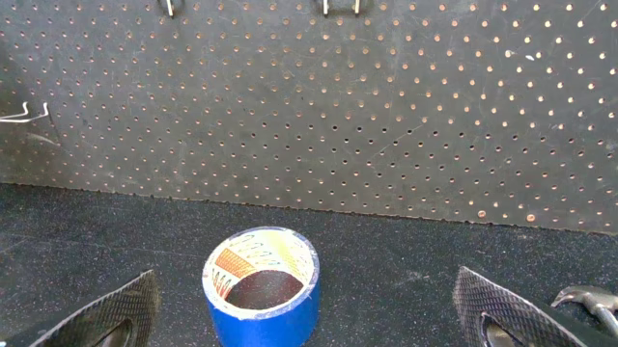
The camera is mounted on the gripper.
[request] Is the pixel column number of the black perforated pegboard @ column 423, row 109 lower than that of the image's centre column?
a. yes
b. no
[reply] b.
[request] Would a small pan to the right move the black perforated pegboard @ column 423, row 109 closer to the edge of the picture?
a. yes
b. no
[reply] b.
